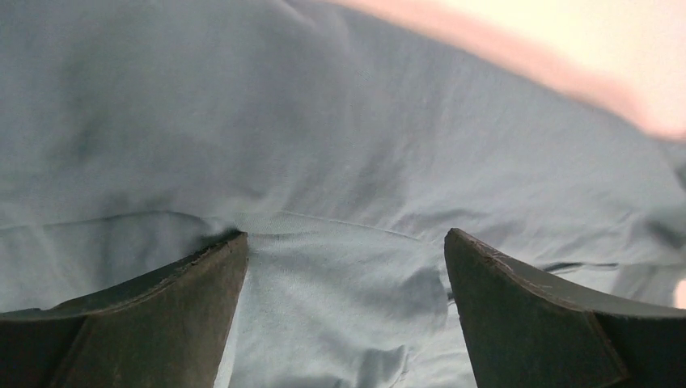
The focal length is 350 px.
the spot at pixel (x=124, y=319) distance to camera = 0.07 m.
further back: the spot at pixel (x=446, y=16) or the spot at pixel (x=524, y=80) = The spot at pixel (x=524, y=80).
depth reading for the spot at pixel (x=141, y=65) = 0.11 m.
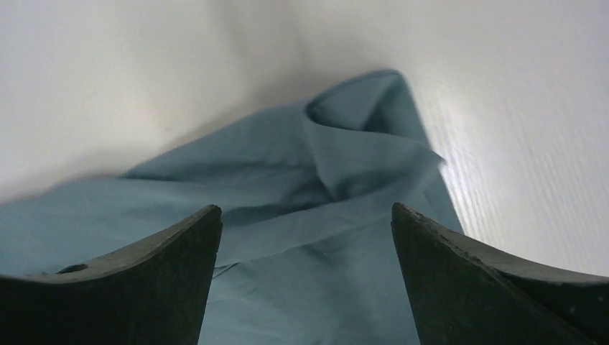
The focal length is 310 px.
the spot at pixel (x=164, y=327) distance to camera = 0.09 m.
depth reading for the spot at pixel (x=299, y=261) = 0.25 m.
